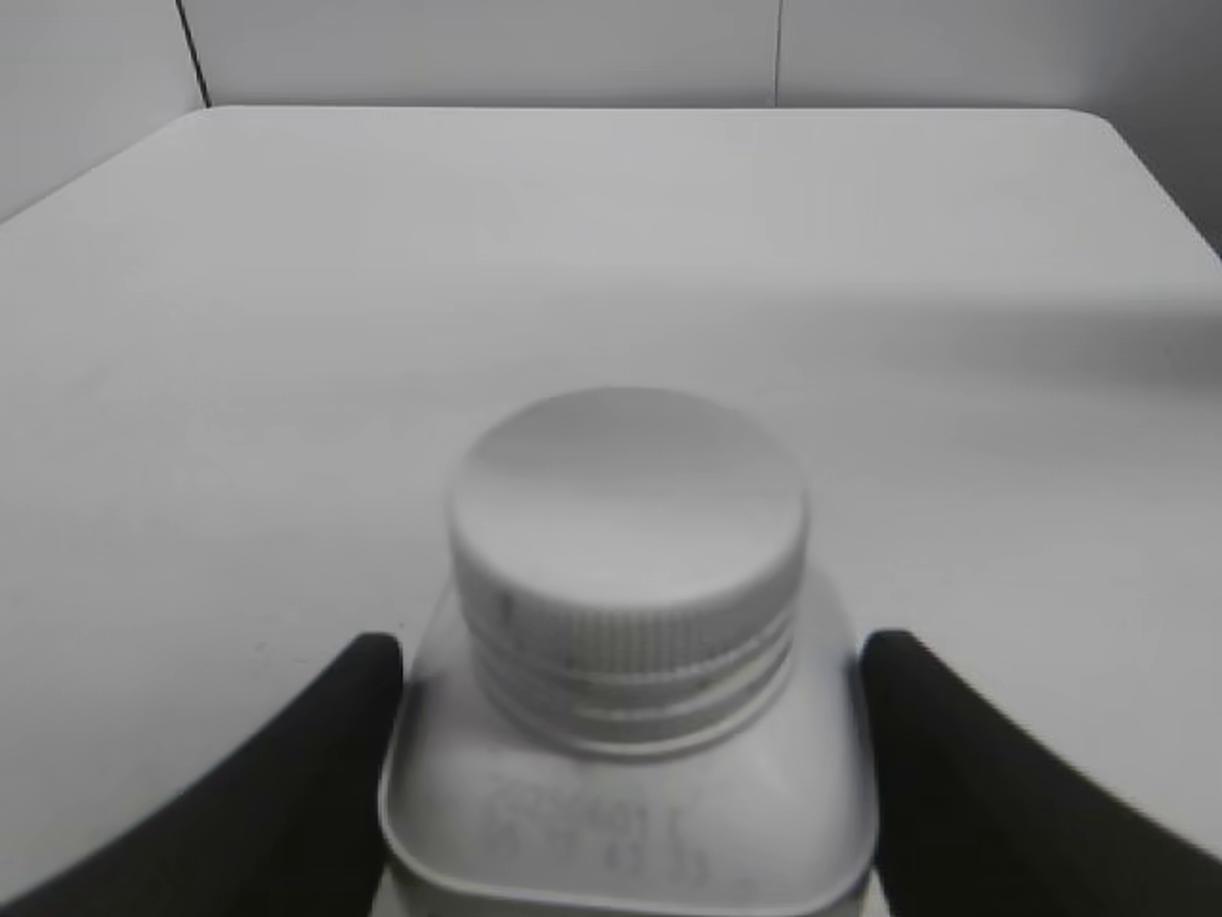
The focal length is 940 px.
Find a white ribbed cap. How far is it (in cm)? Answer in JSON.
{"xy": [631, 520], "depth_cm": 9.3}
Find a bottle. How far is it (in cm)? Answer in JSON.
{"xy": [631, 734], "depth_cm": 9.1}
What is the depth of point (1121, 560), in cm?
25.4
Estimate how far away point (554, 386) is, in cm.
33.7
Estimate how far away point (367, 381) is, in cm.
34.5
